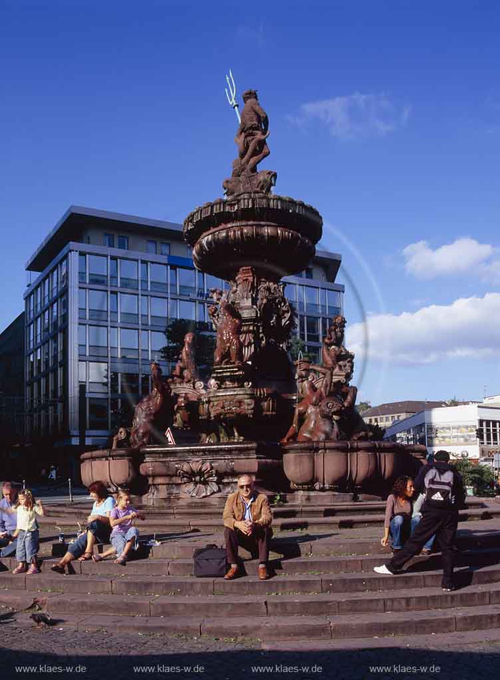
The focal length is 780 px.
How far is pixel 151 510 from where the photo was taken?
1308cm

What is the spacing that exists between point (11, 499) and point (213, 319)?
735cm

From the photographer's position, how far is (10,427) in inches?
2511

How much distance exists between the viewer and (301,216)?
57.0ft

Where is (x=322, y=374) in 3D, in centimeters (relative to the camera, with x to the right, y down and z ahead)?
(150, 71, 1619)

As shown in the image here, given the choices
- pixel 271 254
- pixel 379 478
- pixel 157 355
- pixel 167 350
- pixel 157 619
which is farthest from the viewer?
pixel 157 355

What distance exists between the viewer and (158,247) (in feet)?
224

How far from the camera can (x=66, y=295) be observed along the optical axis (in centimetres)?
6244

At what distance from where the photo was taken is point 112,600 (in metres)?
8.26

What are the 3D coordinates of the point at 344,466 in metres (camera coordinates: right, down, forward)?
(1.63, 2.18, 13.43)

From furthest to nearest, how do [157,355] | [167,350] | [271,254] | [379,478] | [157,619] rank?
[157,355] > [167,350] > [271,254] > [379,478] > [157,619]

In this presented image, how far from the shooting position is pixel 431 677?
242 inches

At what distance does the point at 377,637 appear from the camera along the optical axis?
288 inches

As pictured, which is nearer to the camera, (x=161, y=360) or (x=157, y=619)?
(x=157, y=619)

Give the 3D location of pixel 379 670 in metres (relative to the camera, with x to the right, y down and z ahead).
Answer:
(1.06, 2.70, 6.35)

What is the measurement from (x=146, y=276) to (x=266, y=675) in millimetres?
58517

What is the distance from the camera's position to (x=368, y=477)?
44.8ft

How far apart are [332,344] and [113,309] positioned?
46.3m

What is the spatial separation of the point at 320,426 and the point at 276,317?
3.73m

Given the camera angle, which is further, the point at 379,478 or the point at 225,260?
the point at 225,260

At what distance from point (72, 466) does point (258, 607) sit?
176ft

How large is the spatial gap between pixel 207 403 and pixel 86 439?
148 ft

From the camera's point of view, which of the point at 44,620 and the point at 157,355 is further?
the point at 157,355
